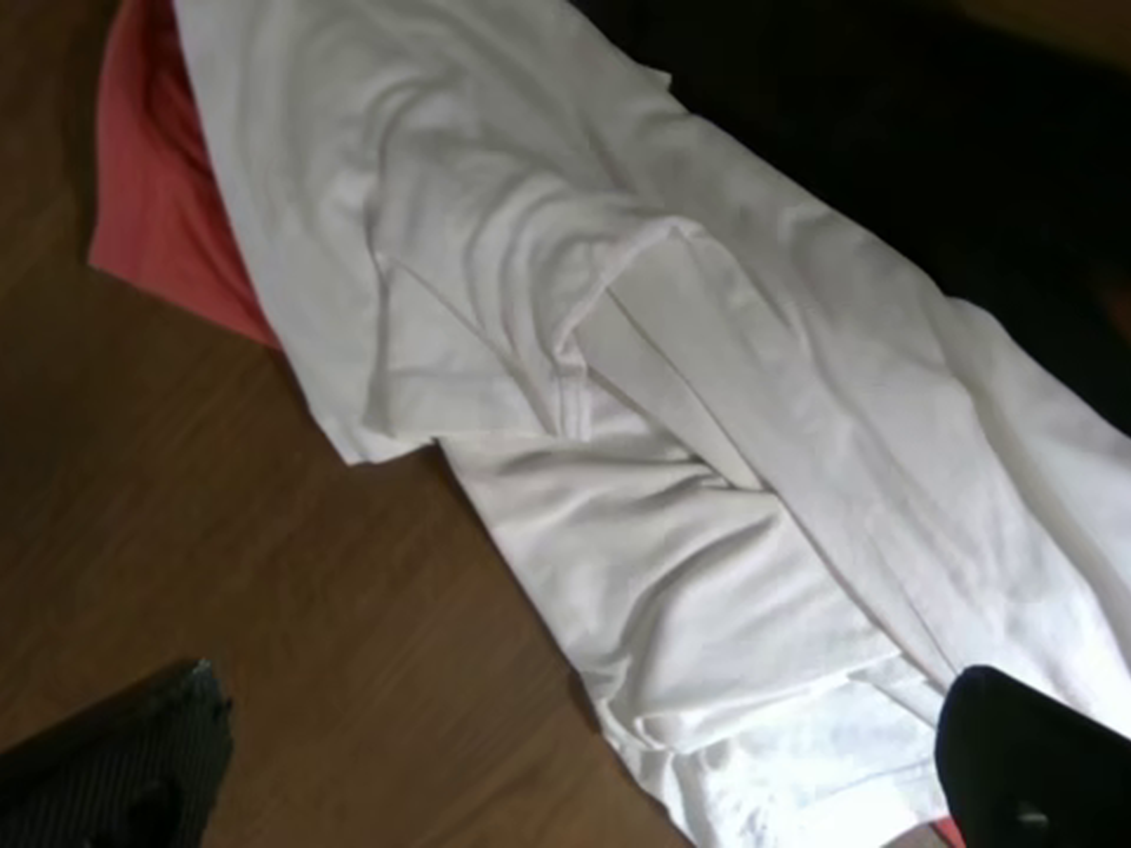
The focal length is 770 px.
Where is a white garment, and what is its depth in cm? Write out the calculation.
Position in the image: (816, 509)
Opposite edges: (571, 660), (890, 250)
Apparent span = √((890 − 571)² + (660 − 250)²) = 519 px
Actual span ≈ 19.9 cm
Depth = focal length × actual span ÷ apparent span = 770 × 19.9 ÷ 519 = 29.5 cm
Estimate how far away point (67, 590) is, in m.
0.284
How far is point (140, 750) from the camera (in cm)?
7.7
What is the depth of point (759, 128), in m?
0.308
